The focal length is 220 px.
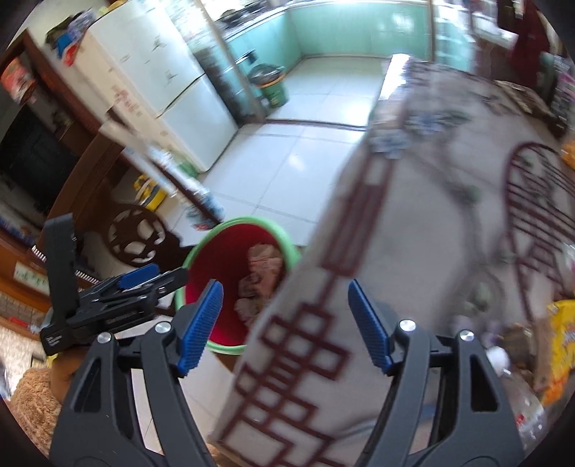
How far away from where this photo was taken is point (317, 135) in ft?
4.64

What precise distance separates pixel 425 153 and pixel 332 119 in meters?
1.36

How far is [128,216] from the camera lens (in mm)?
443

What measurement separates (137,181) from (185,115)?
0.81 meters

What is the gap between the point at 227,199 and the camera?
1.40 meters

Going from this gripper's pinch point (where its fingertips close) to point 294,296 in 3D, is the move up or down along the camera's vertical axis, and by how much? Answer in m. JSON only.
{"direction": "down", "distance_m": 0.043}

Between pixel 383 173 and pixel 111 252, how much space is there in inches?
23.66

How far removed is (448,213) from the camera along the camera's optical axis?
218mm

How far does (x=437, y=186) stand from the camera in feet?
0.78

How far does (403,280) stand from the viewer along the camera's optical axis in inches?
8.11

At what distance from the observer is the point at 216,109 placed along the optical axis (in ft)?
4.80

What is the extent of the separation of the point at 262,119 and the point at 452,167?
1677 millimetres

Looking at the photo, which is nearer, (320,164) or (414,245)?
(414,245)

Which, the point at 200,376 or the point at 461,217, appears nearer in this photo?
the point at 461,217

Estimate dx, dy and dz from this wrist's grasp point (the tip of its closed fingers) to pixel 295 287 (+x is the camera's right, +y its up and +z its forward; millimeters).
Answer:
(9, -35, 117)

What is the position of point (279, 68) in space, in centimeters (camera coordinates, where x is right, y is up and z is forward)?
(-5.8, 130.6, 151.1)

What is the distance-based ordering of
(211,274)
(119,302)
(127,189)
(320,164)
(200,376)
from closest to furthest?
(119,302), (211,274), (200,376), (320,164), (127,189)

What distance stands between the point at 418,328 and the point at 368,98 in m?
1.83

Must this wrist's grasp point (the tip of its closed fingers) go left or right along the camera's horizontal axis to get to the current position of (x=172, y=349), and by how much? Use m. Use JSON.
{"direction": "left", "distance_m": 0.043}

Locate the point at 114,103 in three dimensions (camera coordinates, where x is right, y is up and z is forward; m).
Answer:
(-1.256, 0.886, 1.058)

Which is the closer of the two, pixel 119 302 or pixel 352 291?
pixel 352 291

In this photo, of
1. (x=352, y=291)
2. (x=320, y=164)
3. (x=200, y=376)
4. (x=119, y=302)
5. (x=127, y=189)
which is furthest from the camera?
(x=127, y=189)

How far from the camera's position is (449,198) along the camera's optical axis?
0.738 ft

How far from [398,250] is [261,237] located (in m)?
0.27

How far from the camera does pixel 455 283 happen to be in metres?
0.18

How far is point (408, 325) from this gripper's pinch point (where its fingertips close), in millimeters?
75

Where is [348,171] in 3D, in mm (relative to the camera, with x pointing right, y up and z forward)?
(87, 75, 295)
